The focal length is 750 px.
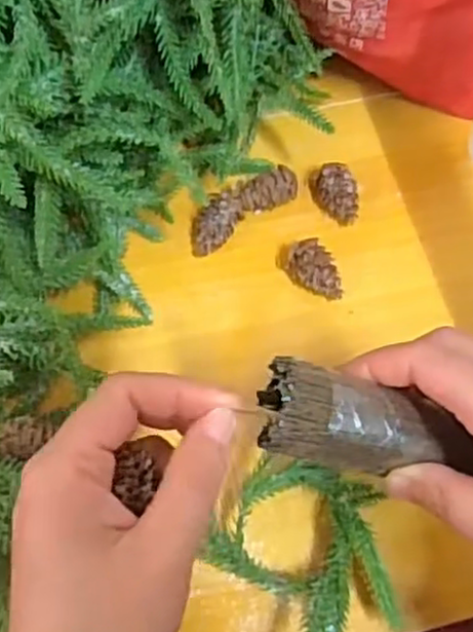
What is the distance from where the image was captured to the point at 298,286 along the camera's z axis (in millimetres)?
415

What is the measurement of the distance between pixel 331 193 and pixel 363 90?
0.089 meters

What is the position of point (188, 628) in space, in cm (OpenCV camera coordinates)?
(-2.2, 14.4, 35.0)

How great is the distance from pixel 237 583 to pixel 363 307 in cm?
15.9

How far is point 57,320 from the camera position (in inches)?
13.16

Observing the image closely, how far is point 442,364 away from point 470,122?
0.224 metres

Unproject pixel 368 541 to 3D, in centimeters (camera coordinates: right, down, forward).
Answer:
(6.1, 10.3, 34.6)

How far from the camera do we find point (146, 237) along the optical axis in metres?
0.423

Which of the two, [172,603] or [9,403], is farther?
[9,403]

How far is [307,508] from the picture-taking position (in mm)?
369

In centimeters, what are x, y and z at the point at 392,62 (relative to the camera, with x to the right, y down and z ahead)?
(8.9, -14.5, 42.1)

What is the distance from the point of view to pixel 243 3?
35.5 centimetres

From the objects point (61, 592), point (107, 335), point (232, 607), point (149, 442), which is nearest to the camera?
point (61, 592)

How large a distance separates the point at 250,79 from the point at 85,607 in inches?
11.03

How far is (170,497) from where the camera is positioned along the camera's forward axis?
0.784 ft

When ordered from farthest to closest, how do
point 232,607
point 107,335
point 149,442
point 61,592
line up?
1. point 107,335
2. point 232,607
3. point 149,442
4. point 61,592

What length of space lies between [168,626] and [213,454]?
0.053m

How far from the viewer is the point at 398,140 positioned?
18.52 inches

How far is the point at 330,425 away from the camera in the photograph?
26.8 centimetres

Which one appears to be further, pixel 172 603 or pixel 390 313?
pixel 390 313

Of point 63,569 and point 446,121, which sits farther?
point 446,121

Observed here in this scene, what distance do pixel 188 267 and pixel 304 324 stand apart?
0.073 m

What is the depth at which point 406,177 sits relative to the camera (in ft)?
1.556
